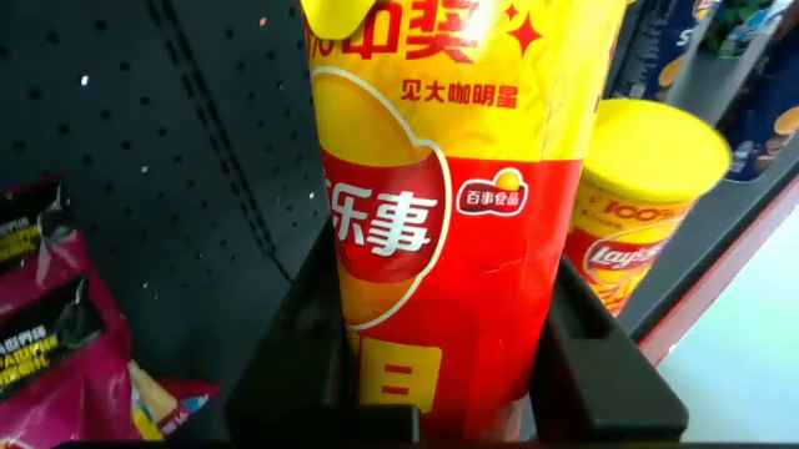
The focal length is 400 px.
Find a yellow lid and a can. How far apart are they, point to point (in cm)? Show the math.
Yellow lid: pixel (658, 154), depth ≈ 19.1 cm
Can: pixel (658, 39), depth ≈ 45.1 cm
Offset across the image ≈ 24.5 cm
Depth offset = 45.1 − 19.1 = 26.0 cm
Straight-line distance = √(offset across the image² + depth offset²) = √(24.5² + 26.0²) = 35.7 cm
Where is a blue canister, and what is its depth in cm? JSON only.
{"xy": [758, 124], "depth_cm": 42.0}
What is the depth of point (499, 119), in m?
0.059
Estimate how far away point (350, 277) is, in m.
0.074
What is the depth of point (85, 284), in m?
0.224
